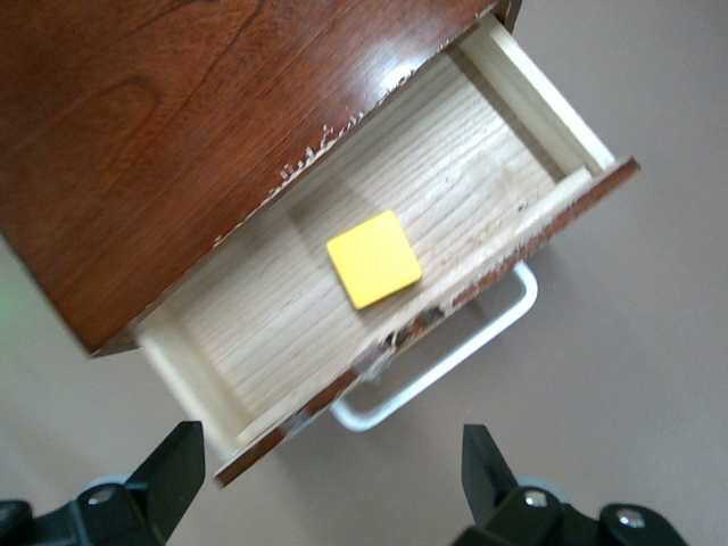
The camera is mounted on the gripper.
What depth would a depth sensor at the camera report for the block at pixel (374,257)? Approximately 28.8 cm.
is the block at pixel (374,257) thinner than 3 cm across No.
